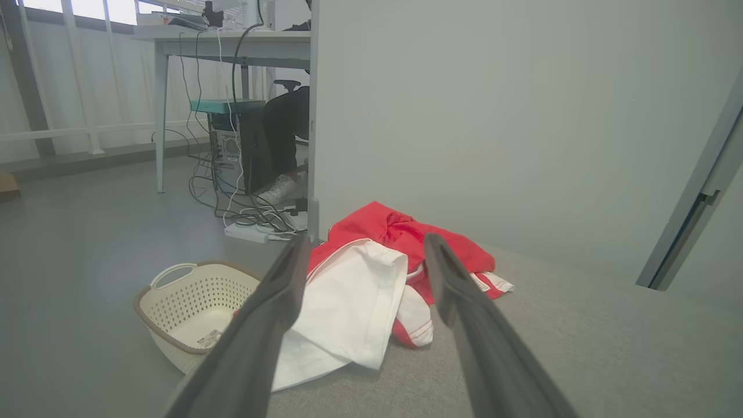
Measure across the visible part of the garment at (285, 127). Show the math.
True span ≈ 39.6 cm
Endpoints: (284, 173), (286, 93)
Apparent span = sqrt((286 - 284)^2 + (173 - 93)^2) = 80 px
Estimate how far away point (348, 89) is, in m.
0.818
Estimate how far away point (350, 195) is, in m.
0.931
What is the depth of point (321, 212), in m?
1.008
